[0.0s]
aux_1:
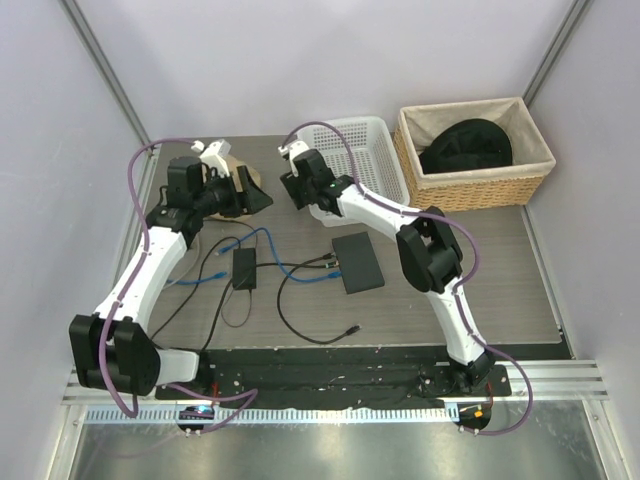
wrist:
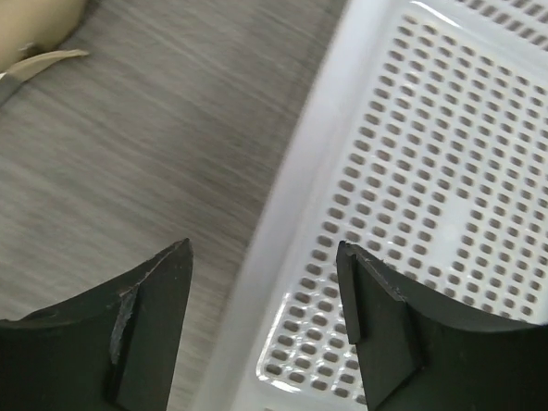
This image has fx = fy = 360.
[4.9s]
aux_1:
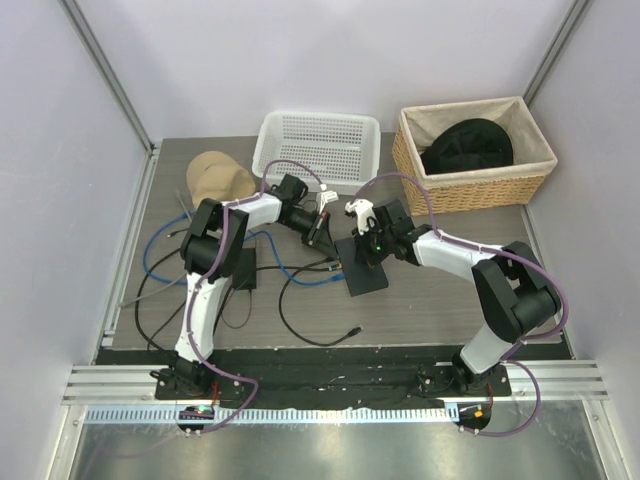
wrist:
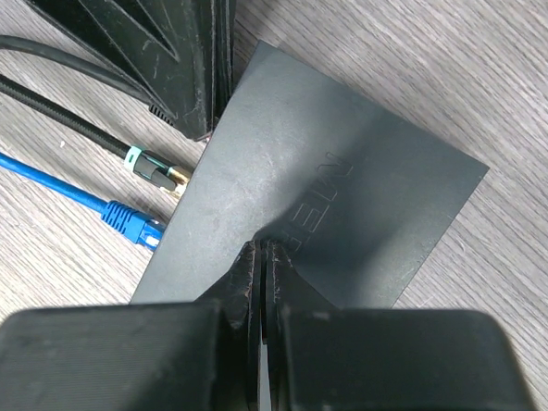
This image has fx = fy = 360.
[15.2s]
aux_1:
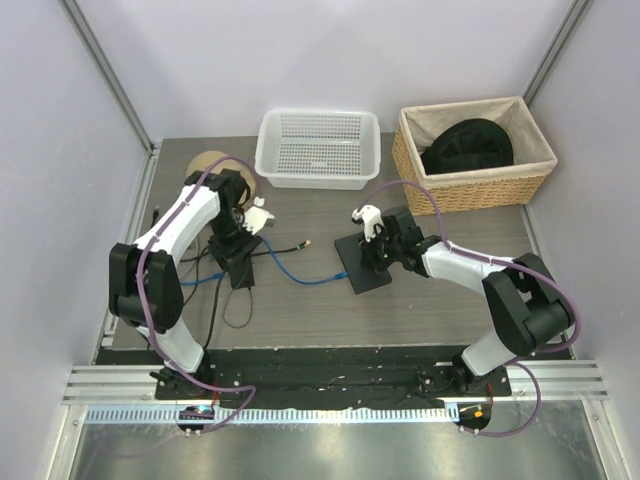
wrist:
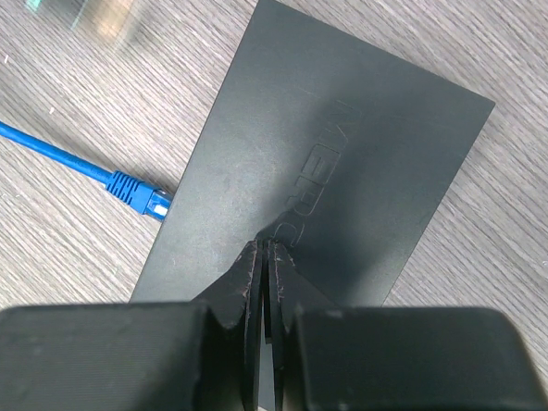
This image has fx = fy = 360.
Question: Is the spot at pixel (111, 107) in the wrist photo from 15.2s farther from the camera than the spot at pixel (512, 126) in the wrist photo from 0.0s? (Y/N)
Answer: N

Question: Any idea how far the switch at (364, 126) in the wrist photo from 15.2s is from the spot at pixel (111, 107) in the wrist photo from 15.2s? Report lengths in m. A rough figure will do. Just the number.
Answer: 0.12

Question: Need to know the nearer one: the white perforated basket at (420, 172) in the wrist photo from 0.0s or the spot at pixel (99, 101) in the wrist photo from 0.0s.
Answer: spot at pixel (99, 101) in the wrist photo from 0.0s

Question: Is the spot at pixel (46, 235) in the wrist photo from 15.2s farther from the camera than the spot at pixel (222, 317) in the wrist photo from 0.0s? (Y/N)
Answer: N

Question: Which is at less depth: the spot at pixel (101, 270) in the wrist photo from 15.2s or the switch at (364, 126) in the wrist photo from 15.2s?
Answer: switch at (364, 126) in the wrist photo from 15.2s

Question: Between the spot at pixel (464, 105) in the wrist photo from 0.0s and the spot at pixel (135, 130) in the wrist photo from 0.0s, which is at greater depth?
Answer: spot at pixel (464, 105) in the wrist photo from 0.0s

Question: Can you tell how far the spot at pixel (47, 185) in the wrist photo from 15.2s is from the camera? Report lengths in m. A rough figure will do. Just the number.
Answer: 0.19

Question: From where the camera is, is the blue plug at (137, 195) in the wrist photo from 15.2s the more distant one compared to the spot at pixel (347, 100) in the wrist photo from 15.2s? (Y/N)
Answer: Y

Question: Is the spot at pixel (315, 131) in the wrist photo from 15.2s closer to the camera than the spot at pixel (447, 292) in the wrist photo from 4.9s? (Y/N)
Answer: Y

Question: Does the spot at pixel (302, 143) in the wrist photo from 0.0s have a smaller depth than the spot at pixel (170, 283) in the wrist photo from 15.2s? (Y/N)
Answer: N

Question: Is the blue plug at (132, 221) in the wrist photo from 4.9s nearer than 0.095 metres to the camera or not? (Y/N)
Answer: N

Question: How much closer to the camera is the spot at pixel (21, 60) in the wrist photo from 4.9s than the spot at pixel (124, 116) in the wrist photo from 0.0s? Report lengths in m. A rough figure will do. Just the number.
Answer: 0.03

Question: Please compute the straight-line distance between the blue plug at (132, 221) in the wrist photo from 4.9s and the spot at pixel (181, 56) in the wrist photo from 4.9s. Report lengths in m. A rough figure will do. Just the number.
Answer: 0.08

